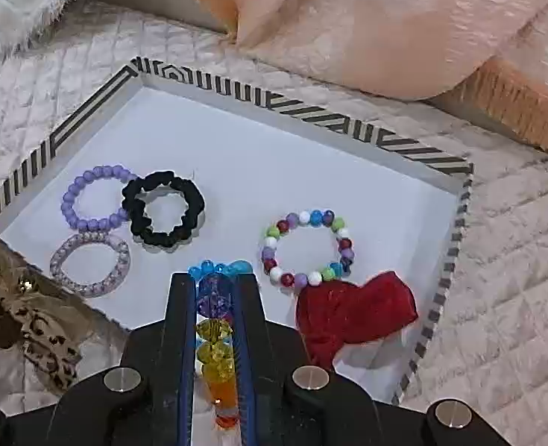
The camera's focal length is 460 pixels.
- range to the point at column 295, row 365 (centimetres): 8.6
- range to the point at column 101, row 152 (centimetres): 38.9
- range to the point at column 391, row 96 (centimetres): 42.2
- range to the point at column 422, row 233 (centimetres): 34.0
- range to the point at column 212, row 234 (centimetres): 34.0
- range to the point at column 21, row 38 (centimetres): 47.5
